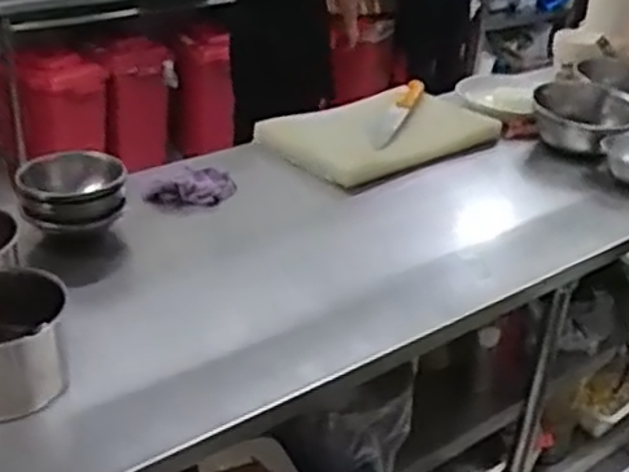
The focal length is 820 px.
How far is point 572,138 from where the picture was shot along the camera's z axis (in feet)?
5.721

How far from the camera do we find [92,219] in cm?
131.4

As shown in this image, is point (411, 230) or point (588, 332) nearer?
point (411, 230)

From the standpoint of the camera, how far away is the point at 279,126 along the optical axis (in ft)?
5.592

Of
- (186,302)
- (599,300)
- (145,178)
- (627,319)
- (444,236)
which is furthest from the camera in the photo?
(627,319)

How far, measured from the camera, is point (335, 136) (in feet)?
5.455

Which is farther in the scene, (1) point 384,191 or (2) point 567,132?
(2) point 567,132

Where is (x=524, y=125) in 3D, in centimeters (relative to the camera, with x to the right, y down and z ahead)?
(46.6, -24.6, 183.4)

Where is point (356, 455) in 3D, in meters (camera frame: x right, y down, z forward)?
(0.067, 0.358, 1.336)

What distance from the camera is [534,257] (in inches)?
53.92

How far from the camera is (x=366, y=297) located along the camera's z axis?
1259 millimetres

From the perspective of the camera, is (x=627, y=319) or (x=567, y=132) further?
(x=627, y=319)

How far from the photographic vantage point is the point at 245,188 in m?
1.590

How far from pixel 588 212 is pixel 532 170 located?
0.592 ft

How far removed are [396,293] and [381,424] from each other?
0.747ft

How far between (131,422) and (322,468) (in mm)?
456

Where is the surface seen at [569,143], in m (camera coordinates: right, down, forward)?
(0.537, -0.195, 1.744)

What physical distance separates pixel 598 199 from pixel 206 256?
78.5 cm

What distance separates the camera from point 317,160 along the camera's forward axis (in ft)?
5.405

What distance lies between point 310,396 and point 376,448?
0.343 m

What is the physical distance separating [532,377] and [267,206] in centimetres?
62.0

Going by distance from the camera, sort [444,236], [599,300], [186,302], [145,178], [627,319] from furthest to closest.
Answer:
[627,319] → [599,300] → [145,178] → [444,236] → [186,302]

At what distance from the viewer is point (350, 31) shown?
287.0 centimetres
